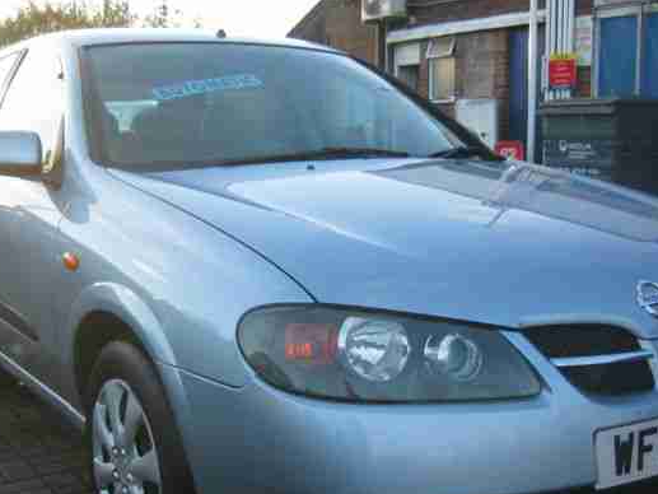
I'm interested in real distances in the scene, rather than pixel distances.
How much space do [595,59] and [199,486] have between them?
39.6ft

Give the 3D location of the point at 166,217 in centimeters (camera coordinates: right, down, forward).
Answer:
(-42, -8, 274)

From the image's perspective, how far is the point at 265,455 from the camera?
7.27 feet

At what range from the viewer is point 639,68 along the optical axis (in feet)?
42.1

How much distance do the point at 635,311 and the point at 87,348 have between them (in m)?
1.58

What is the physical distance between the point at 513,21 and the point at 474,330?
525 inches

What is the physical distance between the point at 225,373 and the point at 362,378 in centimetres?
31

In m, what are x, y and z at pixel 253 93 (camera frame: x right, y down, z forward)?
(-0.25, -0.52, 3.63)

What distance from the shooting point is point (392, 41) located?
17761mm

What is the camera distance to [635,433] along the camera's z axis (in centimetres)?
226

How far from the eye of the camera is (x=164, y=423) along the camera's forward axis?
2519 mm

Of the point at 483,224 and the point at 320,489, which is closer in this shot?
the point at 320,489

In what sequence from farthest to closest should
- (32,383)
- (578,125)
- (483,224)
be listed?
(578,125), (32,383), (483,224)

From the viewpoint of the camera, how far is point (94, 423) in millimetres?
2962

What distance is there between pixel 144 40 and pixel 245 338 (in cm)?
184

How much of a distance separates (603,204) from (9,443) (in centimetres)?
252

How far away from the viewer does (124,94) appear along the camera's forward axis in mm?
3488

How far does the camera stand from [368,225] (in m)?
2.60

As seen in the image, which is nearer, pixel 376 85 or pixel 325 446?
pixel 325 446

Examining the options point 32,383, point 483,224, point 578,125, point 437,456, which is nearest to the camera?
point 437,456

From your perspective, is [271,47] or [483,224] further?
[271,47]

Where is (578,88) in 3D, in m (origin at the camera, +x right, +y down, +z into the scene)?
(3.22, -2.04, 13.85)

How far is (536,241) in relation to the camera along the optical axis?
2532 mm
